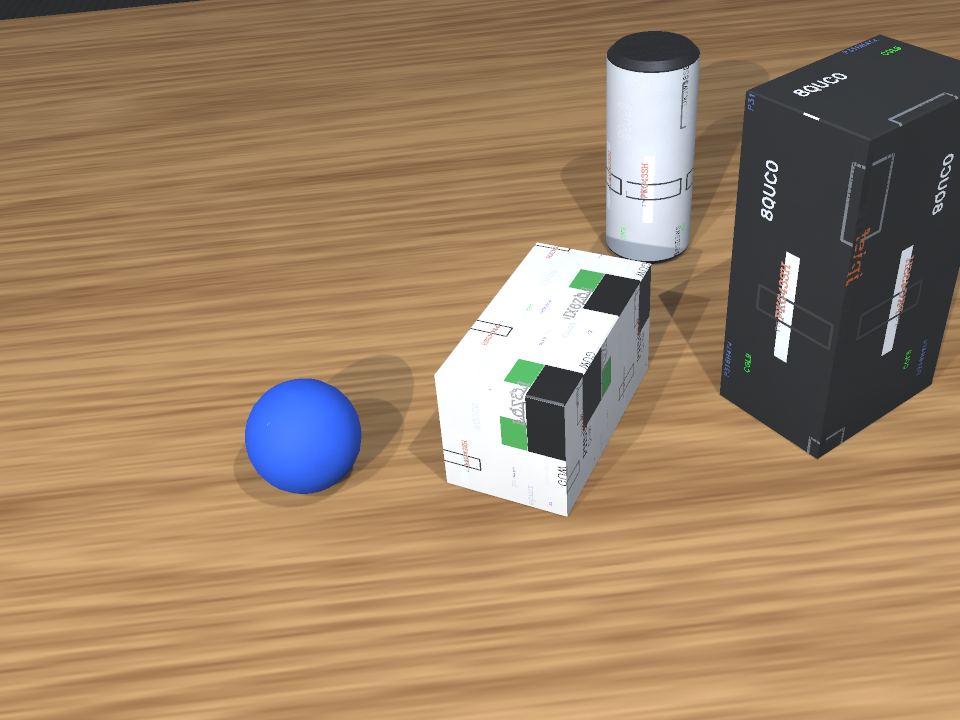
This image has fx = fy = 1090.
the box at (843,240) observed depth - 467 mm.
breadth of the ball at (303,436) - 55 mm.
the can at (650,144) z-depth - 635 mm.
